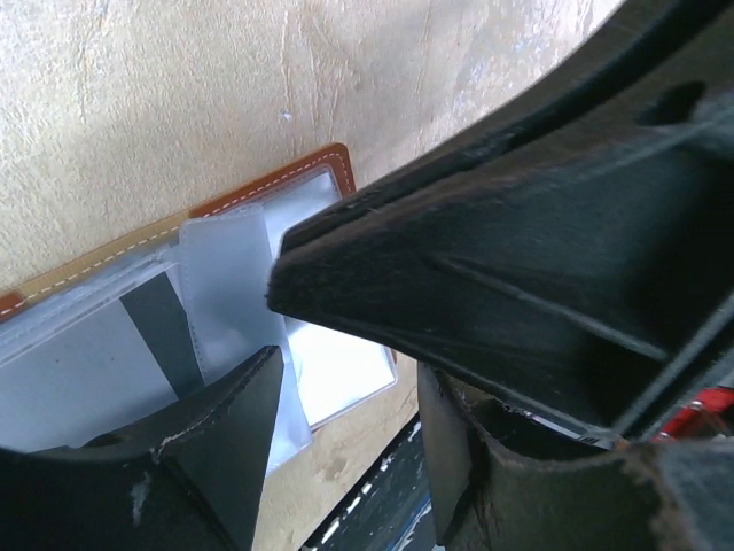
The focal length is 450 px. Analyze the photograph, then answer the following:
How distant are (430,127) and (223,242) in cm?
10.7

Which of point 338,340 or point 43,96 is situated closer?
point 43,96

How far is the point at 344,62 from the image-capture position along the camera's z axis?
151 millimetres

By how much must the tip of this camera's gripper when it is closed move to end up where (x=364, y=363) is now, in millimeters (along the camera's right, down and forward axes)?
(4, 13, 56)

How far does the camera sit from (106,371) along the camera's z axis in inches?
4.79

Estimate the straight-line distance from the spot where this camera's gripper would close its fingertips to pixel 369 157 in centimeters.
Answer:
7.6

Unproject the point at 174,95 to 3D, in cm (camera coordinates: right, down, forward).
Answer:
(-5.2, -4.8, 11.5)

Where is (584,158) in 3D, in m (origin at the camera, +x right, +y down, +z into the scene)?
(0.033, -0.019, 0.069)

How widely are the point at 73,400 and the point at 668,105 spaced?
14.7 cm

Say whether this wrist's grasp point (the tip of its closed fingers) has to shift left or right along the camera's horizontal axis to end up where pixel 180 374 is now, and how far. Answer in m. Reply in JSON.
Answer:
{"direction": "left", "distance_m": 0.052}

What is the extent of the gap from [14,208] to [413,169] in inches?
3.49

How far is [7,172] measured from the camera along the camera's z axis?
95 mm

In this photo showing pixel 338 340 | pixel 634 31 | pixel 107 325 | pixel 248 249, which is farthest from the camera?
pixel 338 340

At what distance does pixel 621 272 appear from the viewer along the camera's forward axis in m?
0.085

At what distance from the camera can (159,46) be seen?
4.33 inches

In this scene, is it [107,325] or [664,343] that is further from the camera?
[107,325]

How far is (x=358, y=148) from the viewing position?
0.548ft

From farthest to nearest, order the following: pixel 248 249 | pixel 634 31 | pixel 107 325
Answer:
1. pixel 248 249
2. pixel 107 325
3. pixel 634 31

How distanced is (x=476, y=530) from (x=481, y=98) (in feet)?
0.644

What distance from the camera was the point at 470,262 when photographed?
86 millimetres

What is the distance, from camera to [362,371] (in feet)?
0.672

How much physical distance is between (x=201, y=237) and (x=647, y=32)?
117mm

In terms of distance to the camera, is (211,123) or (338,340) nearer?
(211,123)

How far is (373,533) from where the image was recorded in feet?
0.810

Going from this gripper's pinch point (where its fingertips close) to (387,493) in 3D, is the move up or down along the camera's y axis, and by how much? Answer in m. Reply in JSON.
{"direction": "down", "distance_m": 0.094}

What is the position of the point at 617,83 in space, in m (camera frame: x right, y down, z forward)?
(0.046, -0.037, 0.082)

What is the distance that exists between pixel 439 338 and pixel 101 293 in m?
0.088
